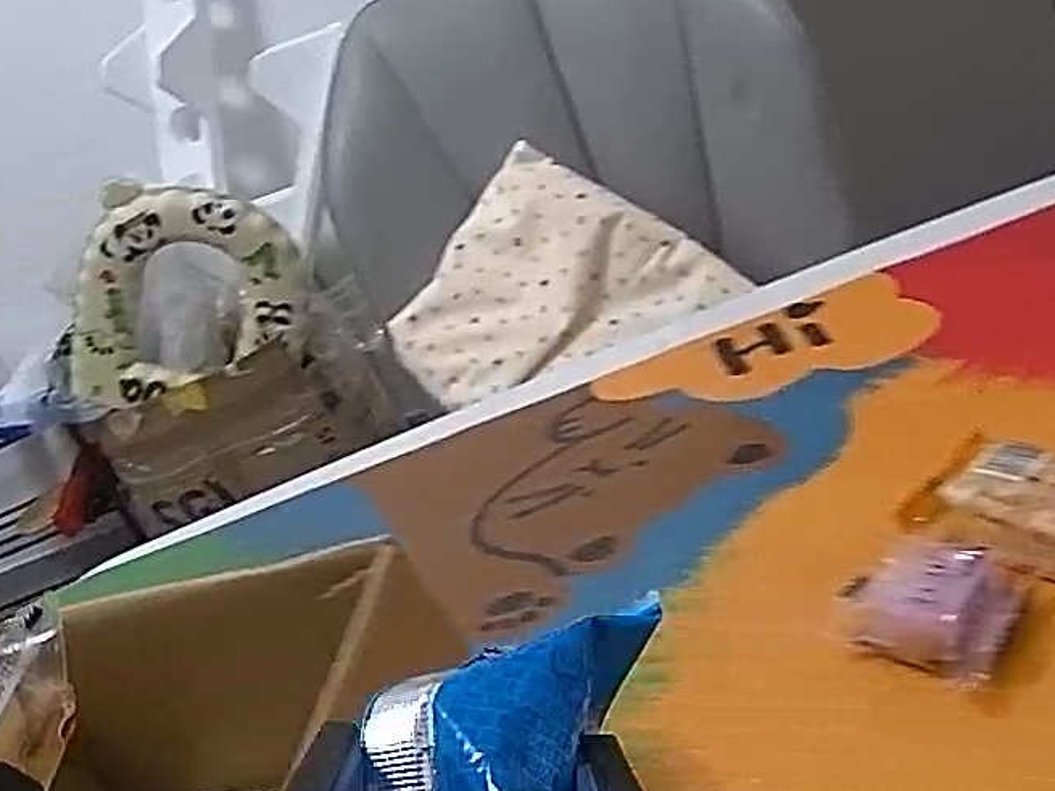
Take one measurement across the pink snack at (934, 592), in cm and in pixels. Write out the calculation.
True size: about 3.7 cm
Opposite edges: (910, 668), (951, 544)
Size in pixels = sqrt((951 - 910)^2 + (668 - 544)^2) = 131 px
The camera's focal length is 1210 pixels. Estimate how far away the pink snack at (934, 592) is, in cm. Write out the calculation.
Distance = focal length * true size / size in pixels = 1210 * 3.7 / 131 = 34.2 cm
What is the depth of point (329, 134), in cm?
110.4
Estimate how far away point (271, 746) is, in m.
0.36
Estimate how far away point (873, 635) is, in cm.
33.7
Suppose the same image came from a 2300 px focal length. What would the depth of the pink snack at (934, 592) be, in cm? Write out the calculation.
Distance = focal length * true size / size in pixels = 2300 * 3.7 / 131 = 65.0 cm
